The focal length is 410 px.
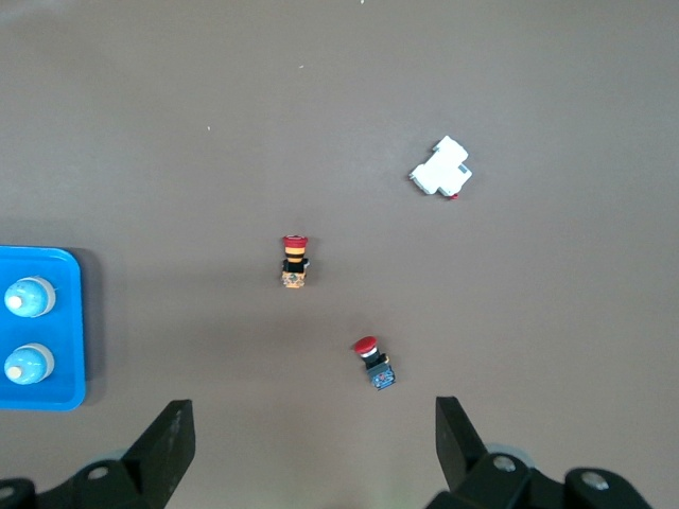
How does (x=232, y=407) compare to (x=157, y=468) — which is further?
(x=232, y=407)

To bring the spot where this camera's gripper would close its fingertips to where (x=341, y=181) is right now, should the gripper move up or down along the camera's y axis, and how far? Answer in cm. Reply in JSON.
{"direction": "up", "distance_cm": 17.4}

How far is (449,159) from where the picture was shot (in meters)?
0.59

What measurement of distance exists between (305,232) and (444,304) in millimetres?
247

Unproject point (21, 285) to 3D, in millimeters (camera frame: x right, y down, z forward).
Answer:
(-480, 44, 609)

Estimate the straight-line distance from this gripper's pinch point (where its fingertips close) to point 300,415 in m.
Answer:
0.56

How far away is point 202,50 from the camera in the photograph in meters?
0.61

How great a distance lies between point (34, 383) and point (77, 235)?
0.26 m

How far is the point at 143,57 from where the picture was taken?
0.61 meters

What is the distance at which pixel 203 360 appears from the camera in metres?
0.67

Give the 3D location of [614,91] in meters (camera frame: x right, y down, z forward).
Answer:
(0.405, -0.245, 0.604)

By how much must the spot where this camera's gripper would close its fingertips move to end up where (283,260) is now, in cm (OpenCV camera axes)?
(-7.8, -5.3, 46.6)

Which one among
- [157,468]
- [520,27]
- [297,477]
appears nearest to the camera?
[157,468]

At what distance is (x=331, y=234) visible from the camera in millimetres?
640

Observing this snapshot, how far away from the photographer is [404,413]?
67.5 centimetres

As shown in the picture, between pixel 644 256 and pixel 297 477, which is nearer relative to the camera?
pixel 644 256

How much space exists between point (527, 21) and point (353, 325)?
52.2 cm

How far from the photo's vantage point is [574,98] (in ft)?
1.99

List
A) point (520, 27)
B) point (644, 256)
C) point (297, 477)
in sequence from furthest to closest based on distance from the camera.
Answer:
point (297, 477)
point (644, 256)
point (520, 27)

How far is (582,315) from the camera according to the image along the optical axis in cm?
64.8

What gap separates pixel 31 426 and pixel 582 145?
3.290 ft

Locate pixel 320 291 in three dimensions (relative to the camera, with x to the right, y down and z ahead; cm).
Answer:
(-3.3, 5.5, 65.1)

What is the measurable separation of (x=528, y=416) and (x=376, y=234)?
0.39m

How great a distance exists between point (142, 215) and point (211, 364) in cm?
26.2

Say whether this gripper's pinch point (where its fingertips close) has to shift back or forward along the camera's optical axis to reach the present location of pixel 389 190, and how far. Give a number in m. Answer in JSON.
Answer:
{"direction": "forward", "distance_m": 0.466}

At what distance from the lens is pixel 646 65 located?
597mm
